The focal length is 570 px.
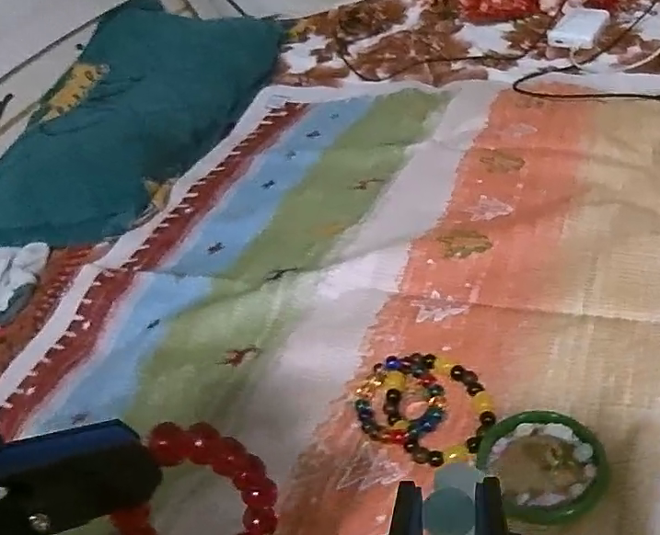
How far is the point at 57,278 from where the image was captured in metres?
0.668

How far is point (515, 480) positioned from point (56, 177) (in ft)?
2.401

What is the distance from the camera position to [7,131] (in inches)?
34.65

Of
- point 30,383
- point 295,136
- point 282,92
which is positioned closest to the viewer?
point 30,383

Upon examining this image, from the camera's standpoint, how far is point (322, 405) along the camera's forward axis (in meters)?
0.367

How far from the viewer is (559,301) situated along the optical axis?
0.371 meters

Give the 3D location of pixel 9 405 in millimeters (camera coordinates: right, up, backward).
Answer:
(-330, -119, -493)

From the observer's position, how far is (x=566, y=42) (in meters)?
0.743

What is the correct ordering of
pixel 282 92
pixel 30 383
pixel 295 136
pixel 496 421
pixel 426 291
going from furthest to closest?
1. pixel 282 92
2. pixel 295 136
3. pixel 30 383
4. pixel 426 291
5. pixel 496 421

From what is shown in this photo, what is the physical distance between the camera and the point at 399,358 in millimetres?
379

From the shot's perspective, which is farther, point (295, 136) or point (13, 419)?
point (295, 136)

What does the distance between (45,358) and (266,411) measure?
305 mm

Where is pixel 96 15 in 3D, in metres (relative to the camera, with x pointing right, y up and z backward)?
(-0.507, 0.535, -1.031)

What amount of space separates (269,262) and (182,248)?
142 mm

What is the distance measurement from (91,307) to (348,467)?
38.1cm

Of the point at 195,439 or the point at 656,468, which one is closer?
the point at 195,439

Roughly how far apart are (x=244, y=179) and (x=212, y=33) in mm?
441

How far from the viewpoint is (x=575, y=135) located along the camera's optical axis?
540 millimetres

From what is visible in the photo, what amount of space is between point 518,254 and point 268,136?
1.560ft

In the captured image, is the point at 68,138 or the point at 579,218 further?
the point at 68,138

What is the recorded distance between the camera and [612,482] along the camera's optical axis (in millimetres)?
255

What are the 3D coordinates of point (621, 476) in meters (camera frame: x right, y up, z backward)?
(0.153, -0.109, -0.255)

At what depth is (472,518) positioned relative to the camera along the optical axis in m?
0.109
